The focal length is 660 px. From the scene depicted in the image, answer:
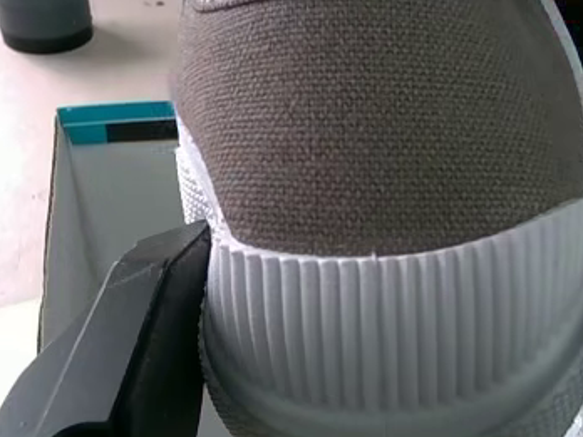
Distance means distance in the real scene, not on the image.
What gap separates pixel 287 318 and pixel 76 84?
0.416 meters

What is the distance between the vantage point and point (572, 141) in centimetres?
7.5

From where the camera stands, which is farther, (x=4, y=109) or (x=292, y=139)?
(x=4, y=109)

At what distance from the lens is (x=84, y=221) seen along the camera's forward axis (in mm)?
278

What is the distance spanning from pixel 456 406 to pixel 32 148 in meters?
0.363

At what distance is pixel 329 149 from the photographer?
6.9 cm

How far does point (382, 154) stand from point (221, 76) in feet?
0.069

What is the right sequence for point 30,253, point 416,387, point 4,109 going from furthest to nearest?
point 4,109 > point 30,253 > point 416,387

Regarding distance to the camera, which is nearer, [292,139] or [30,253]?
[292,139]

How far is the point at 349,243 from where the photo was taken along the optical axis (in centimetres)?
7.0

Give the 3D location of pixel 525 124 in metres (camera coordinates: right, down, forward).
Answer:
(0.026, -0.010, 0.071)

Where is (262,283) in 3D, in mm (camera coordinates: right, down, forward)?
(-3, 7, 73)

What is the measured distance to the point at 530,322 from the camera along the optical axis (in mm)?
69

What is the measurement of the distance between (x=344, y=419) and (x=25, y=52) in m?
0.471

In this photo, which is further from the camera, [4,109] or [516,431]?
[4,109]

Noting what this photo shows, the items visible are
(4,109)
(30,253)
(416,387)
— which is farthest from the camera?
(4,109)

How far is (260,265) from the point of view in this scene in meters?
0.072

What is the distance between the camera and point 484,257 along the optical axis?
67 millimetres

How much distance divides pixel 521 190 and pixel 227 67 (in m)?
0.035

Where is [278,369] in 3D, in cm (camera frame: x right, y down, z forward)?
(-0.1, 1.7, 7.3)

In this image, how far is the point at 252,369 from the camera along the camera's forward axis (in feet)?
0.245

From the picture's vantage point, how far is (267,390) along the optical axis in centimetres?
7.4
